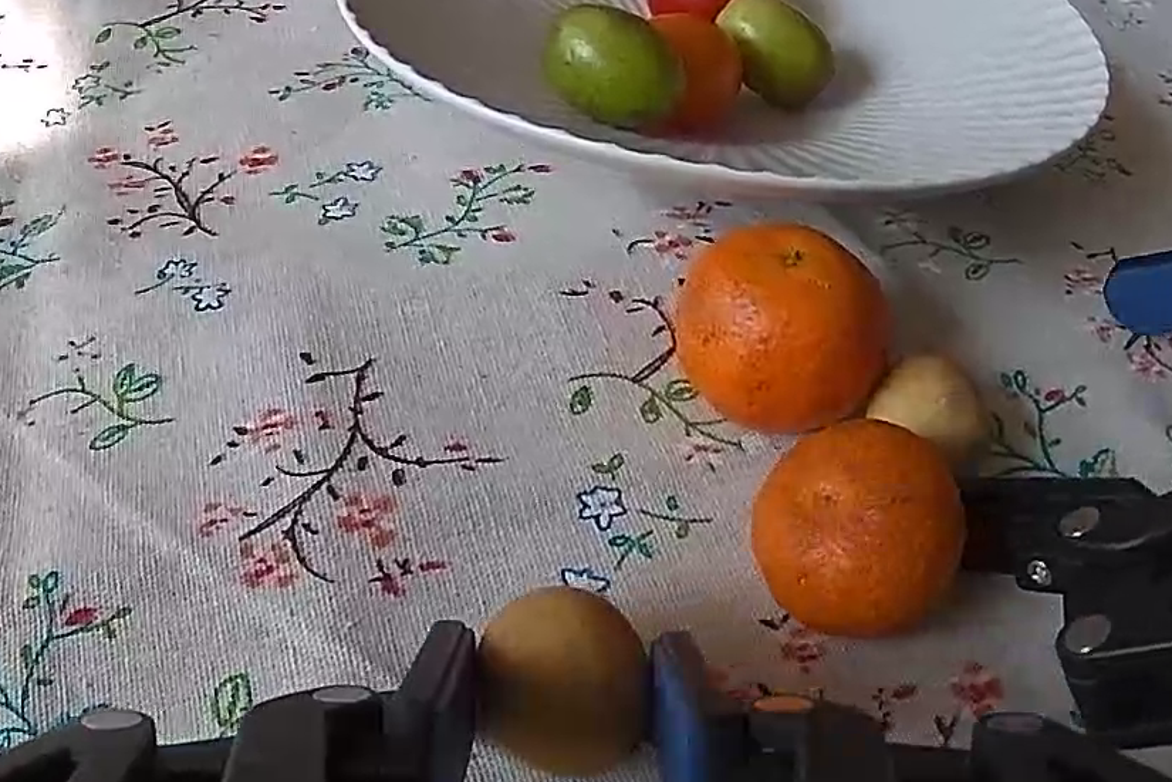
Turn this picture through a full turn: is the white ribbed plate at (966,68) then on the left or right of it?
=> Right
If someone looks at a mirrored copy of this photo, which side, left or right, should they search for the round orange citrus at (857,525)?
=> Left
